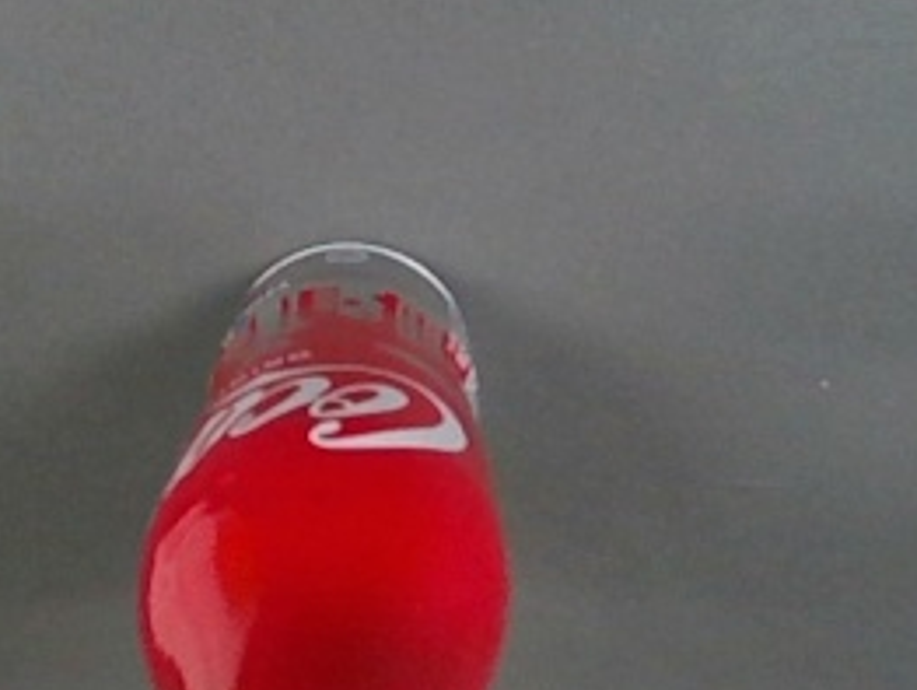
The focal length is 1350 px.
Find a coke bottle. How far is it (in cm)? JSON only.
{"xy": [320, 597], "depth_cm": 16.1}
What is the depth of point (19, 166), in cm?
26.8
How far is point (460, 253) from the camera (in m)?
0.274
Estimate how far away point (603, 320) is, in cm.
27.9
